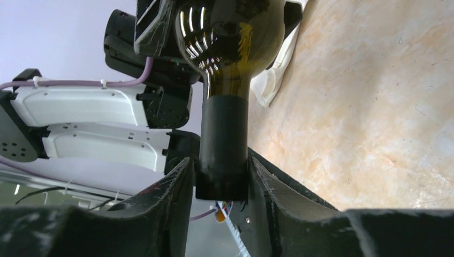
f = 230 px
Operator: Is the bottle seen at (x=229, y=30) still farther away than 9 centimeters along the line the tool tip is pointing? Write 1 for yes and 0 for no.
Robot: 0
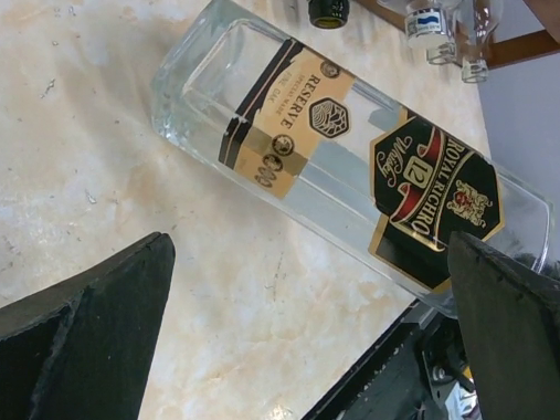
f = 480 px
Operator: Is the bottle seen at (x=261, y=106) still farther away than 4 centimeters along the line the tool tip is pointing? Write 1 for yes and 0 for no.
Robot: 1
